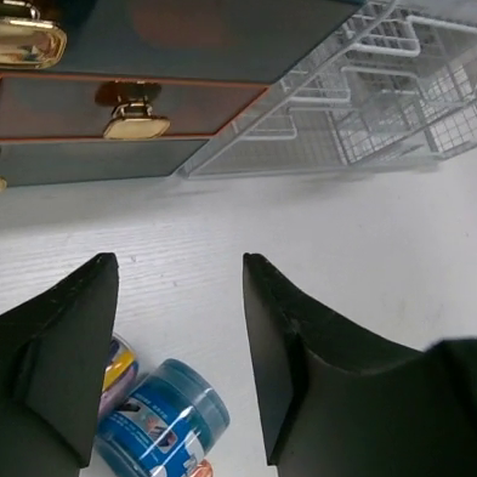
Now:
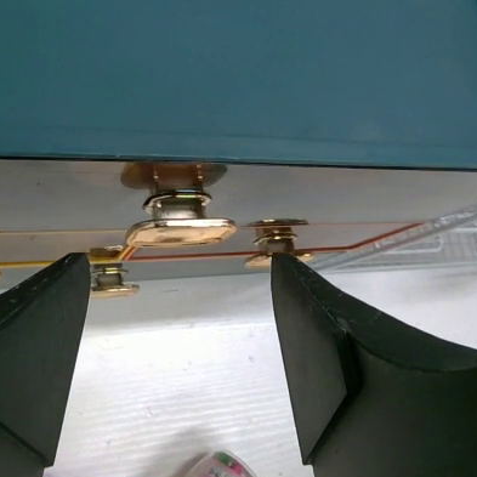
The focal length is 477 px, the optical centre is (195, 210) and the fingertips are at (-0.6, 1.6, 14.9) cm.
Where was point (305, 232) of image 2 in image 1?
[159, 99]
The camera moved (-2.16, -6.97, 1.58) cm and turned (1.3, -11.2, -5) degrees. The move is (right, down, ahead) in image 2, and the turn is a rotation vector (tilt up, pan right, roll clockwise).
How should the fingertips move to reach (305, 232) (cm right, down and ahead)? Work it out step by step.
In image 1: (159, 99)
Lens distortion: small
With the camera's turn undone = (159, 99) rotated by (-1.3, 11.2, 5) degrees = (262, 111)
Disparity in y = 111 - 232 = -121 px
Pixels from centre = 111 - 210 = -99 px
Depth = (focal length * move down - pixels from centre * move ahead) / disparity = (477 * (-6.97) - (-99) * 1.58) / (-121) = (-3324.69 - (-156.42)) / (-121) = -3168.27 / (-121) = 26.2 cm
Right of the camera = (x - centre x) * depth / focal length = (305 - 195) * 26.2 / 477 = 6.0 cm
Down from the camera = (y - centre y) * depth / focal length = (232 - 210) * 26.2 / 477 = 1.2 cm
From the fingertips = (right, down, depth) - fingertips = (6.0, 1.2, 26.2) - (-0.6, 1.6, 14.9) = (6.6, -0.4, 11.3) cm
Between the fingers? no
